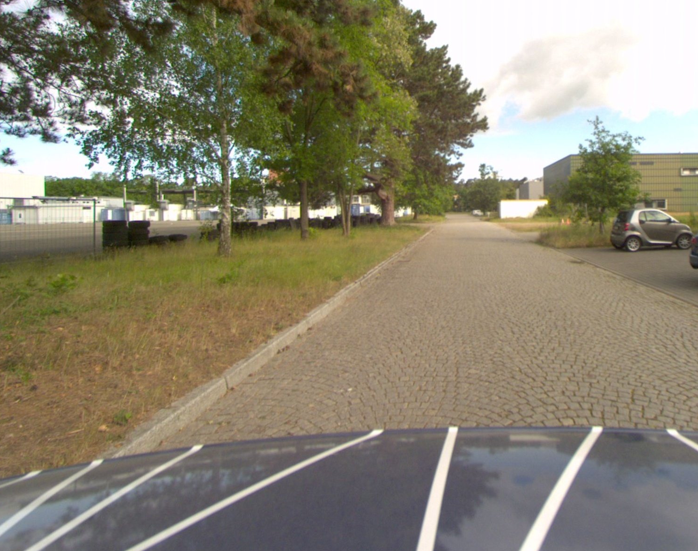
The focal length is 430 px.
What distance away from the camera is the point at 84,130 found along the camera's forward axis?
9.84m

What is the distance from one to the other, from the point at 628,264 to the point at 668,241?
335 centimetres

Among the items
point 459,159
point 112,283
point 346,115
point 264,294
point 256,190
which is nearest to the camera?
point 264,294

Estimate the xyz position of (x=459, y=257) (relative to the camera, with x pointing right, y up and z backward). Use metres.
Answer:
(3.99, 0.61, -14.76)

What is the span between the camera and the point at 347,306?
8.25m

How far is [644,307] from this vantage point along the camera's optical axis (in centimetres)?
653

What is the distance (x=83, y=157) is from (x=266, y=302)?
6913 millimetres

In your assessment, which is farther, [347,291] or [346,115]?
[347,291]

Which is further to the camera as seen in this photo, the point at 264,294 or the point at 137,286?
the point at 137,286

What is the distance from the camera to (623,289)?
8148 millimetres

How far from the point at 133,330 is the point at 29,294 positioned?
12.6ft

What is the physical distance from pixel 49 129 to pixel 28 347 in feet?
22.5

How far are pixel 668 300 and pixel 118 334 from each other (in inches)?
340

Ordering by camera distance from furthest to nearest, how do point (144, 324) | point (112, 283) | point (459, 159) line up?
point (459, 159)
point (112, 283)
point (144, 324)

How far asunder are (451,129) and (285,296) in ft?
66.2

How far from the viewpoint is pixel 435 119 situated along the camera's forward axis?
23753mm

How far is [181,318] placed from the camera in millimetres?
6405

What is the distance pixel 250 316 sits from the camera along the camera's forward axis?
248 inches

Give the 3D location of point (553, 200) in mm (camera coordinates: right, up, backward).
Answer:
(27537, 9819, -52132)

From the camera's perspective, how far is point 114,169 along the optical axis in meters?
12.5

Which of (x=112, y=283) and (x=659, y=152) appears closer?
(x=112, y=283)

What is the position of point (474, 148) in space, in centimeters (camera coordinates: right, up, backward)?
(991, 984, -3117)

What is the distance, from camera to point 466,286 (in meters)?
9.03
